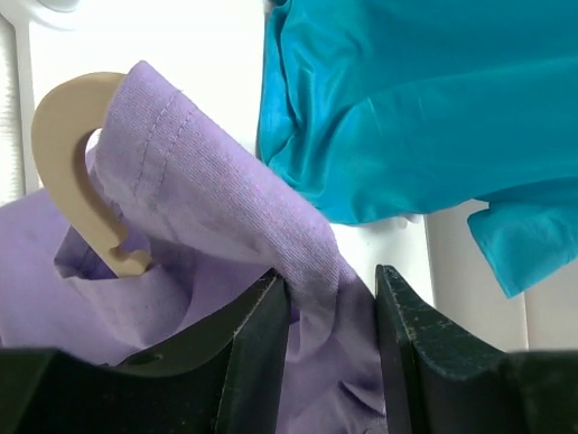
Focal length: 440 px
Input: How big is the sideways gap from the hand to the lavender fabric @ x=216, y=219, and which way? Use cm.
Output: Left by 3.7cm.
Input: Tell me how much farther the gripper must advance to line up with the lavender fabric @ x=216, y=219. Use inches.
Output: 0.4in.
